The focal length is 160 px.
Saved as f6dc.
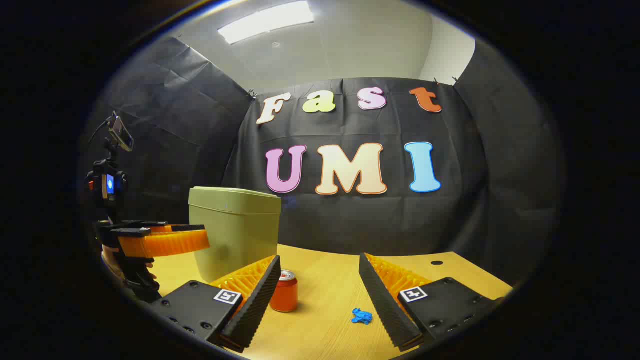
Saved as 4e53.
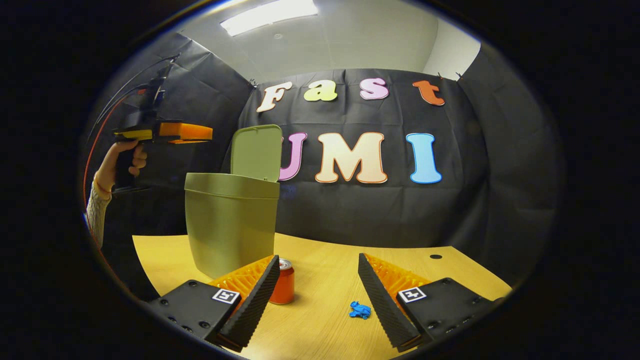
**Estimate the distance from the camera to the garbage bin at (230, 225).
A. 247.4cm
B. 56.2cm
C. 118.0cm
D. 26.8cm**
D. 26.8cm

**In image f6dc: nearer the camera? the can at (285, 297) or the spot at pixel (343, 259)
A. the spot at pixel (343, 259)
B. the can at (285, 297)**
B. the can at (285, 297)

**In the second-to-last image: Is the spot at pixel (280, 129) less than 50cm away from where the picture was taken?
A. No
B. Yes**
A. No

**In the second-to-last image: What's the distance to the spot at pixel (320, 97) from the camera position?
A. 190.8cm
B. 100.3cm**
B. 100.3cm

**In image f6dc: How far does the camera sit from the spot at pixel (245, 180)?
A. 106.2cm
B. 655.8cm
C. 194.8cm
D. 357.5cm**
A. 106.2cm

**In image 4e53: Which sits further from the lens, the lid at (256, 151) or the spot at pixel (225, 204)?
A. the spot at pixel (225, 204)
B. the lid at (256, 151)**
B. the lid at (256, 151)

